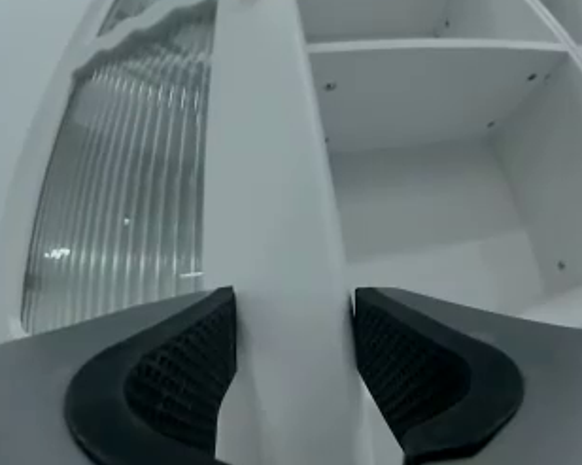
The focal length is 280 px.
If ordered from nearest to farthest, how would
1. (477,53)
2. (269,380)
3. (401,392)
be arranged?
(401,392) → (269,380) → (477,53)

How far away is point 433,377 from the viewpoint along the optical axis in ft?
0.21

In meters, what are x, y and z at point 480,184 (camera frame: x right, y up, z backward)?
(0.340, 0.070, -0.455)

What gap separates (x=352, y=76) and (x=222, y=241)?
0.889 ft

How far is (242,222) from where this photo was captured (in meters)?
0.11

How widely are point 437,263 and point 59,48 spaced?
108.4cm

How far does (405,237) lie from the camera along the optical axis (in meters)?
0.44

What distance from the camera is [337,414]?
0.321 feet

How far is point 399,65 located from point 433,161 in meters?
0.24

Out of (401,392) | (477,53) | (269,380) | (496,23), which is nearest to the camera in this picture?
(401,392)

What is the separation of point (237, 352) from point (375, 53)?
0.30 meters

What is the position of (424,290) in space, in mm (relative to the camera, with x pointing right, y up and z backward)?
(199, -94, -424)

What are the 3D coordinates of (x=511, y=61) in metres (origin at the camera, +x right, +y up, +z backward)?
(0.294, 0.203, -0.271)

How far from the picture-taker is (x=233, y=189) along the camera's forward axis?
0.11 m

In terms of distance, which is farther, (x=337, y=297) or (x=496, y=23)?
(x=496, y=23)

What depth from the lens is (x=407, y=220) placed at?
44.9cm

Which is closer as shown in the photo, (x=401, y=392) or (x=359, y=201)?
(x=401, y=392)

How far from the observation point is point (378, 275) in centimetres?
43.3

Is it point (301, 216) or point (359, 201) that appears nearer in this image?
point (301, 216)

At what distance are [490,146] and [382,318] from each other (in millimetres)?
552

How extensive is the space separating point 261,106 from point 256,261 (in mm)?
65

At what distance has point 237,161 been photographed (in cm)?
11.5

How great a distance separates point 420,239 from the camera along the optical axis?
0.44 metres
